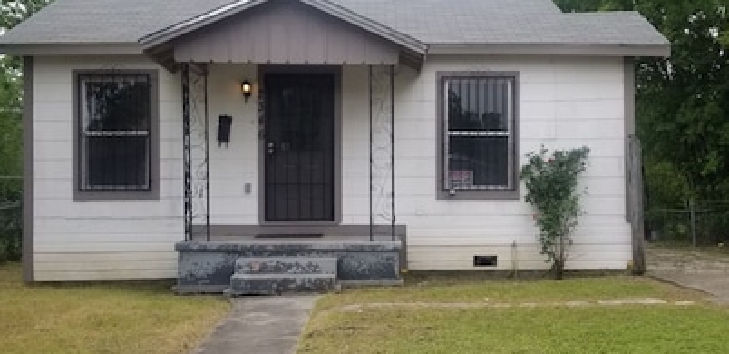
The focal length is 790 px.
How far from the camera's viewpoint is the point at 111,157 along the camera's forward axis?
9818 millimetres

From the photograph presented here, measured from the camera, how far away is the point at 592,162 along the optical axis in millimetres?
9735

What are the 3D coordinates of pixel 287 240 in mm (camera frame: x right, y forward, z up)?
(-904, 9282, -747)

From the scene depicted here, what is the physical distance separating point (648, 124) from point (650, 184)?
2.80 metres

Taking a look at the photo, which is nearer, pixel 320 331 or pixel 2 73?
pixel 320 331

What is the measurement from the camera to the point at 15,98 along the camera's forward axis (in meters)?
23.8

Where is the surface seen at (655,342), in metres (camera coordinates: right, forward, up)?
(2.03, 5.43, -1.15)

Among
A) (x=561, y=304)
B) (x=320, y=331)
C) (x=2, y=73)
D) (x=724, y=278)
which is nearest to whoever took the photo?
(x=320, y=331)

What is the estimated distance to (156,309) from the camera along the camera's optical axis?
7.58 m

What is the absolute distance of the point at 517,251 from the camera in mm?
9834

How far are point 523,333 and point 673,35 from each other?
11388 mm

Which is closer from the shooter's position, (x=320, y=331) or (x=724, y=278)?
(x=320, y=331)

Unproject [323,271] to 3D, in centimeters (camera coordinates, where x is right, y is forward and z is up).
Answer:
(-45, 874, -105)

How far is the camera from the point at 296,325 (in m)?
6.63

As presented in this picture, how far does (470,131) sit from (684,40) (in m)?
7.73

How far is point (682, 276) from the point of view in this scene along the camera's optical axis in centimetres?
918

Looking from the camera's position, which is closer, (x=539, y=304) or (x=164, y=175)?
(x=539, y=304)

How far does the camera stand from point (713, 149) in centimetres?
1562

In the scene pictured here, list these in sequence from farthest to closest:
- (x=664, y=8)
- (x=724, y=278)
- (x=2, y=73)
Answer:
(x=2, y=73) > (x=664, y=8) > (x=724, y=278)

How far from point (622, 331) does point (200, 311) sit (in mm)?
3880

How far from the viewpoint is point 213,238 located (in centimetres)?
967

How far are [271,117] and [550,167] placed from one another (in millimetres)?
3529

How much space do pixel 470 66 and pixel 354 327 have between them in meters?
4.65
